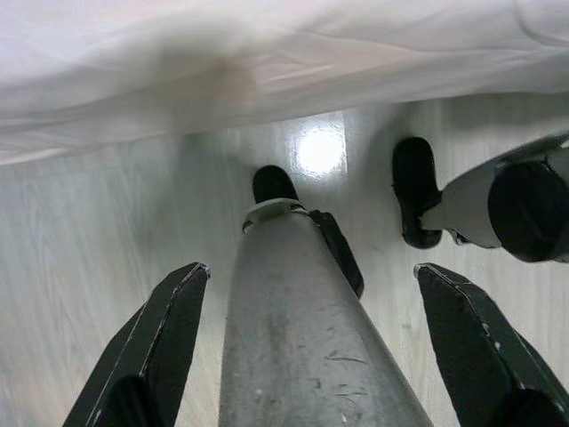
Prompt: Is the separation between pixel column 380, row 113 and the camera under 120cm?
A. No B. Yes
Response: B. Yes

Prompt: How distant is pixel column 380, row 113 from the silver robot leg at column 302, row 338?
A. 52.6cm B. 99.1cm
Response: A. 52.6cm

Prompt: Between the silver robot leg at column 302, row 338 and pixel column 45, row 378, which is at greater depth?
A. the silver robot leg at column 302, row 338 B. pixel column 45, row 378
Response: B. pixel column 45, row 378

Prompt: Pixel column 508, row 410 is how far from the camera?
A. 4.3cm B. 11.3cm C. 18.5cm D. 6.9cm
Response: D. 6.9cm

Prompt: whether pixel column 173, row 297 is farther from the viewer than pixel column 497, row 100
A. Yes B. No
Response: B. No

Prompt: Estimate the distance between the camera and pixel column 134, row 162.
A. 88.8cm B. 129.7cm C. 60.8cm D. 189.4cm
Response: C. 60.8cm

Prompt: What's the straight distance from pixel column 117, row 205 over to pixel column 497, row 100?
A. 109.7cm B. 65.5cm C. 39.1cm D. 183.9cm
Response: B. 65.5cm

